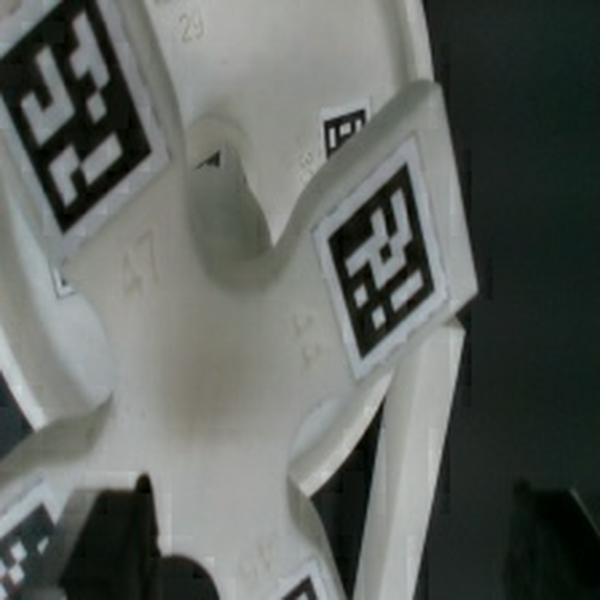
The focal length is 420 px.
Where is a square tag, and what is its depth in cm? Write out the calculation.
Pixel: (379, 250)
Opposite edges: (325, 271), (437, 246)
Apparent size = sqrt((437 - 325)^2 + (271 - 246)^2) = 115 px
Actual size ≈ 2.7 cm
Distance = focal length * actual size / apparent size = 420 * 2.7 / 115 = 9.9 cm
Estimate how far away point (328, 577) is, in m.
0.113
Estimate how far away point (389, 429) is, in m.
0.230
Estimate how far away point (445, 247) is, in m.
0.098
